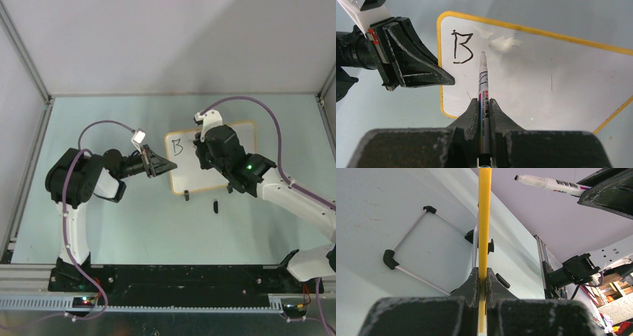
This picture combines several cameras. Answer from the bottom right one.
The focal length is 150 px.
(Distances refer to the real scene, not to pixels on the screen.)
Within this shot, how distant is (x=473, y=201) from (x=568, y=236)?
1.806ft

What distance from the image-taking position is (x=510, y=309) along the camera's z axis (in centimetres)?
3.3

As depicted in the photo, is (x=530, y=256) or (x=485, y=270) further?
(x=530, y=256)

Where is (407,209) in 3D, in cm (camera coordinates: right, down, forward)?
(-13.5, -7.4, 26.0)

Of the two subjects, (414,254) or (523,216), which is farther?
(523,216)

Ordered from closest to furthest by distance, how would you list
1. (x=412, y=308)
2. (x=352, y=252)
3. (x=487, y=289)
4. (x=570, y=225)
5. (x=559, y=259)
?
(x=412, y=308) → (x=487, y=289) → (x=352, y=252) → (x=570, y=225) → (x=559, y=259)

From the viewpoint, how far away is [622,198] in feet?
0.520

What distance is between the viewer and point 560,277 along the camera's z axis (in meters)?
0.522

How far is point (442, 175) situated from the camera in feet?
1.388

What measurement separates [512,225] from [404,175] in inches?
16.36

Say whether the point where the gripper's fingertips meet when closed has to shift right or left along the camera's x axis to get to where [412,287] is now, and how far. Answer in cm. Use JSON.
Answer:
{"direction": "left", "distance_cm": 9.3}

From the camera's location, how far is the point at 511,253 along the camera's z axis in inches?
18.43

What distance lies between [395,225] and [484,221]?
7.43 inches

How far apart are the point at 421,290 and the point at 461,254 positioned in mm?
117

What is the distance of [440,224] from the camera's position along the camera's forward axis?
30.3 cm

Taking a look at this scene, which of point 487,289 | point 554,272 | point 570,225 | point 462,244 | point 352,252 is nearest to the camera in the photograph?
point 487,289

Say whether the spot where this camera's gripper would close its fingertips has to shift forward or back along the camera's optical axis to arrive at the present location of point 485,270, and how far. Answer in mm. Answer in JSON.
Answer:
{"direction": "back", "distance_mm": 38}

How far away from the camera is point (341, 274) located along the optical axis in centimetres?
15.0

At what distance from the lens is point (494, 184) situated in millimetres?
690

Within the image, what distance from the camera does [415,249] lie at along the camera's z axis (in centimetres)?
22.8

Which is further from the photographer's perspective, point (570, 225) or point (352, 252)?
point (570, 225)

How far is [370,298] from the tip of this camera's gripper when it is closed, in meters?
0.123

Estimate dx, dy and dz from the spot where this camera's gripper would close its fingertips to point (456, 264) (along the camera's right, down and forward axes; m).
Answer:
(-0.051, 0.004, 0.123)

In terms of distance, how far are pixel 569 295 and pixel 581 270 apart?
0.184 metres

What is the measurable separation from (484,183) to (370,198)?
0.729 ft

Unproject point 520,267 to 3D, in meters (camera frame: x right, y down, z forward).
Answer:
(0.108, 0.046, 0.460)

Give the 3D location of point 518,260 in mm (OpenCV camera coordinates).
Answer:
(100, 27, 469)
